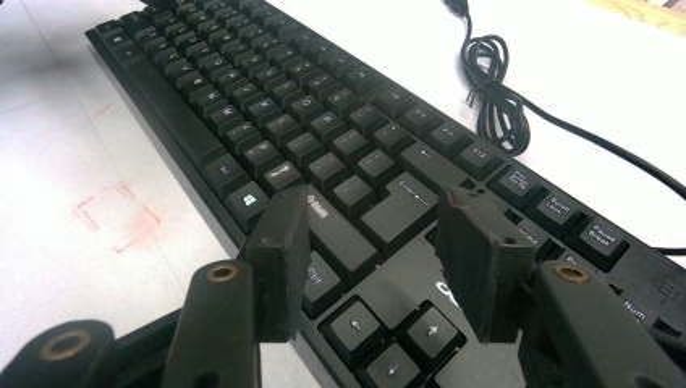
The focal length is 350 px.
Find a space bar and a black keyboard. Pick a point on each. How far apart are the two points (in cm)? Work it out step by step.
Space bar: pixel (198, 143), depth ~ 18.2 cm
Black keyboard: pixel (272, 113), depth ~ 19.2 cm
Offset in the image plane ~ 4.1 cm
Depth offset = 19.2 - 18.2 = 1.0 cm
Distance = sqrt(offset in the image plane**2 + depth offset**2) = sqrt(4.1**2 + 1.0**2) = 4.2 cm
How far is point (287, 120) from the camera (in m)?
0.19
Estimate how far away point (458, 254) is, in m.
0.09
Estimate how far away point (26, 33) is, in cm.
29.0
